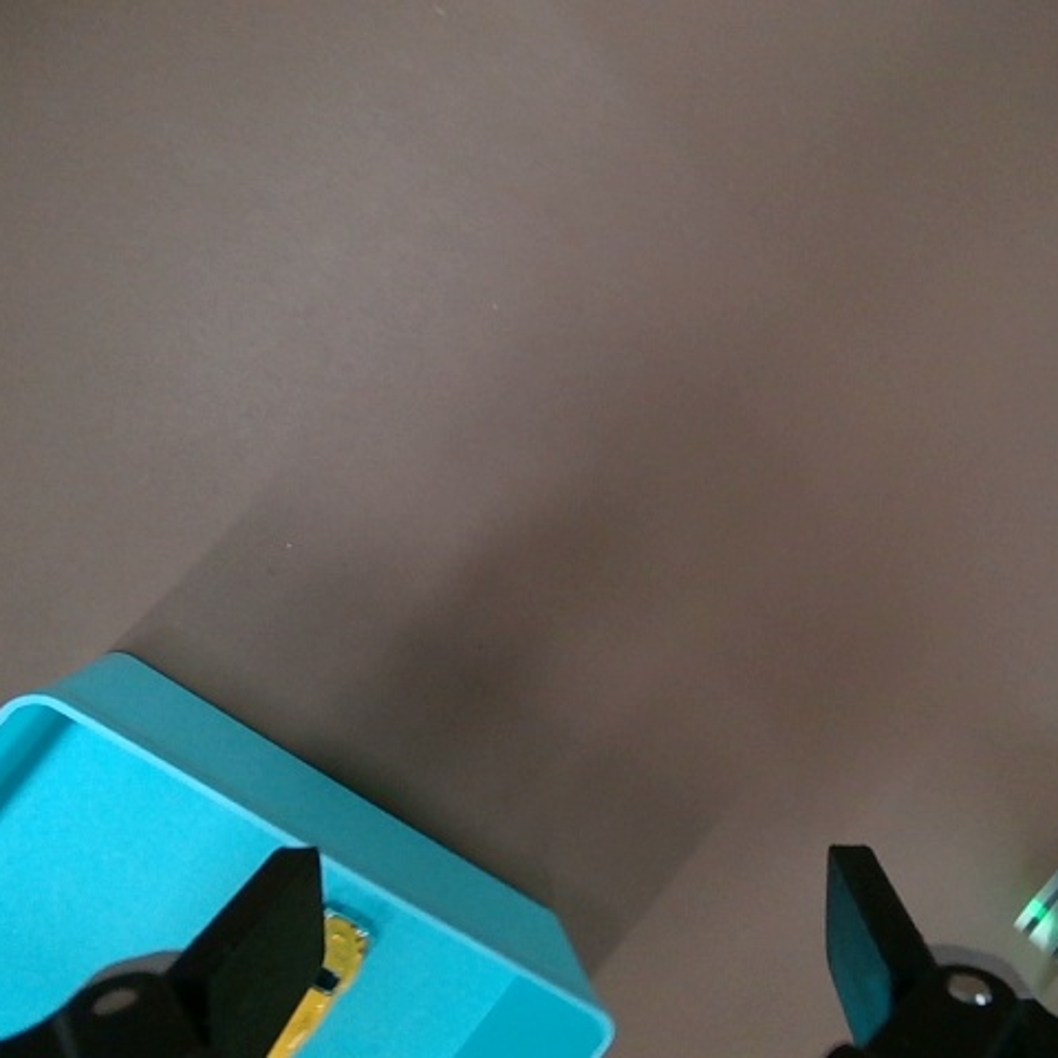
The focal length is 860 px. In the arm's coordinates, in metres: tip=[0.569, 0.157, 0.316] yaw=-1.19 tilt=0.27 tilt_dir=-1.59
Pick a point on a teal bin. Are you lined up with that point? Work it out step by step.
Teal bin: at (111, 810)
Going straight down, the gripper lands at: (467, 545)
Offset right in the image ≈ -0.190 m
Offset up in the image ≈ -0.124 m
Image right, in the arm's axes = (cos(yaw), sin(yaw)) = (cos(-1.19), sin(-1.19)) = (0.372, -0.928)
Image up, in the arm's axes = (-sin(yaw), cos(yaw)) = (0.928, 0.372)
Move = offset right × image right + offset up × image up = -0.190 × (0.372, -0.928) + (-0.124) × (0.928, 0.372) = (-0.186, 0.130) m
New position = tip + move = (0.569, 0.157) + (-0.186, 0.130) = (0.383, 0.287) m
Distance to move = √((-0.186)² + 0.130²) = 0.227 m
Lined up (within 0.02 m)? 0.227 ≥ 0.02, so no
